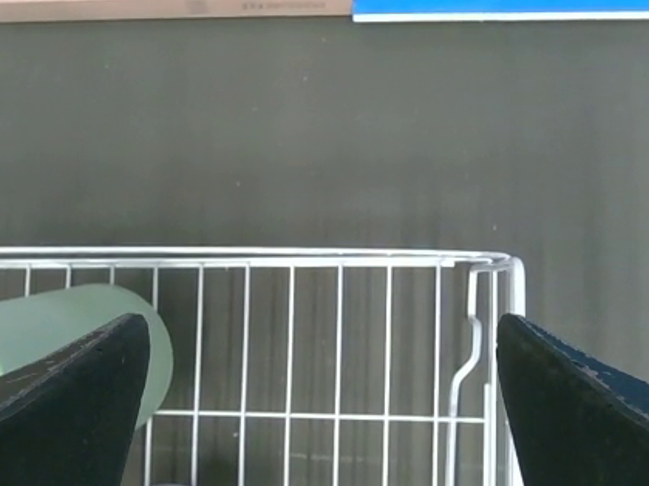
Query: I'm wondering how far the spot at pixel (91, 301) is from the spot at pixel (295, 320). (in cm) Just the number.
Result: 12.3
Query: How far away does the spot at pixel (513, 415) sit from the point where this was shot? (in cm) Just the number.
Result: 13.4
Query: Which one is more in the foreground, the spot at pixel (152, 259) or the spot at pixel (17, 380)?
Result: spot at pixel (17, 380)
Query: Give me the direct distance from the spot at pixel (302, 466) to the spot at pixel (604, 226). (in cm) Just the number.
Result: 23.4
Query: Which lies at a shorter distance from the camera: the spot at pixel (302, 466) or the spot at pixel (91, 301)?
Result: spot at pixel (91, 301)
